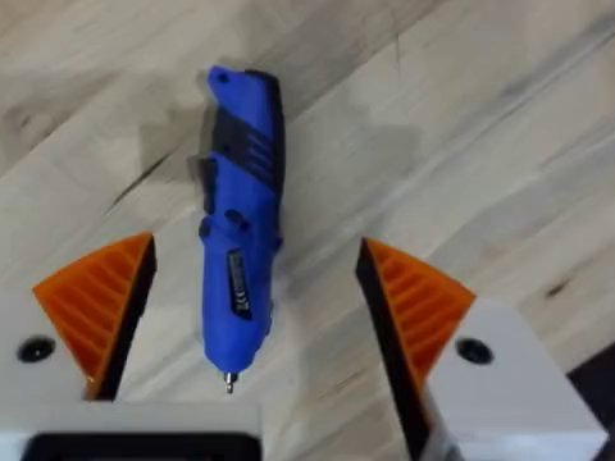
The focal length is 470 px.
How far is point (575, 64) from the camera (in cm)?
30.4
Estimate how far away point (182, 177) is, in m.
0.31
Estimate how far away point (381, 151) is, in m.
0.32
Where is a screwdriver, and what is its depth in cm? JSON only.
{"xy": [242, 165], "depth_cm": 27.1}
